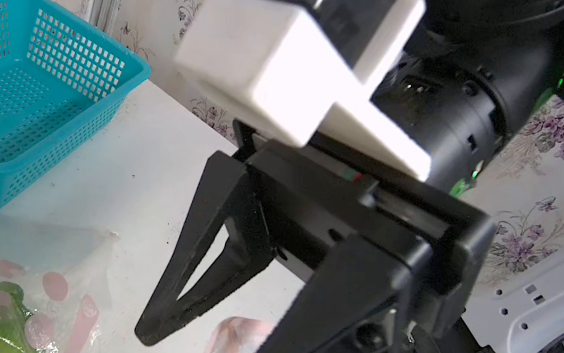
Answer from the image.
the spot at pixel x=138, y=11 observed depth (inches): 33.5
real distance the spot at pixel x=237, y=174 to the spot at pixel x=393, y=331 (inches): 3.0
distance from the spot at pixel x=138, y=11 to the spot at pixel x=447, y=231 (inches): 33.6
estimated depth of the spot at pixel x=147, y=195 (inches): 22.8
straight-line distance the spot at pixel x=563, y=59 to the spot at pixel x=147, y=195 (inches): 19.1
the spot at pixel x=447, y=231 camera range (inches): 6.0
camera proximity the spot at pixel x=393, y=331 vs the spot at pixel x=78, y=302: spot at pixel x=393, y=331
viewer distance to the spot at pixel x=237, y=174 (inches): 6.8
